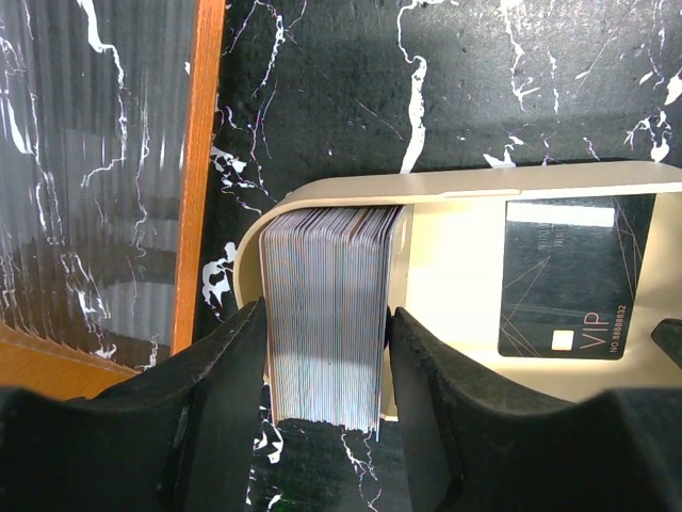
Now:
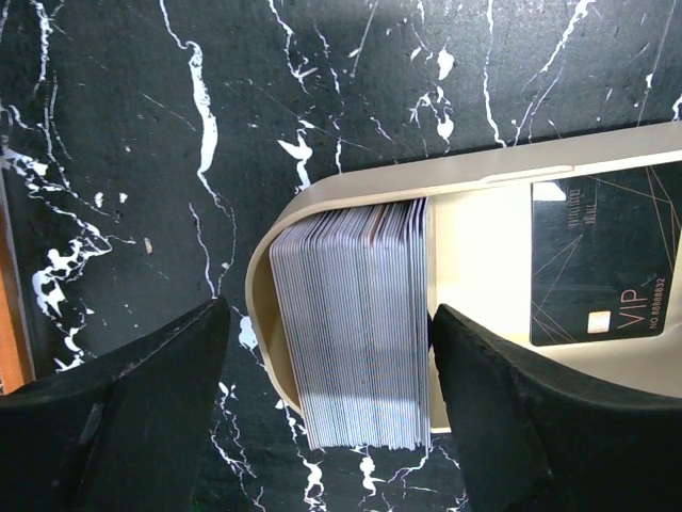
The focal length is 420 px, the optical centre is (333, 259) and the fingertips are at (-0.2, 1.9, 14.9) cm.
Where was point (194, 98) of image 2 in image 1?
[408, 109]
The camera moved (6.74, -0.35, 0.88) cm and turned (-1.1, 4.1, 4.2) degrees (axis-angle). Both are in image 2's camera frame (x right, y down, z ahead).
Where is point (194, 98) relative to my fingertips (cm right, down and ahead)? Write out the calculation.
In image 1: (408, 109)
Lens distortion: small
Corrected for the turn = (408, 109) rotated by (1.1, -4.1, -4.2) degrees = (366, 97)
Parallax in x = 366 − 194 = 172 px
Pixels from centre = 366 − 333 = 33 px
Depth = (focal length × move right − pixels from centre × move ahead) ÷ parallax = (420 × 6.74 − 33 × 0.88) ÷ 172 = (2830.8 − 29.04) ÷ 172 = 2801.76 ÷ 172 = 16.3 cm
Right of the camera = (x − centre x) × depth ÷ focal length = (194 − 333) × 16.3 ÷ 420 = -5.4 cm
Down from the camera = (y − centre y) × depth ÷ focal length = (98 − 259) × 16.3 ÷ 420 = -6.2 cm
Offset = (right, down, depth) − fingertips = (-5.4, -6.2, 16.3) − (-0.2, 1.9, 14.9) = (-5.2, -8.1, 1.4) cm
Would closing now pinch that exact spot? no
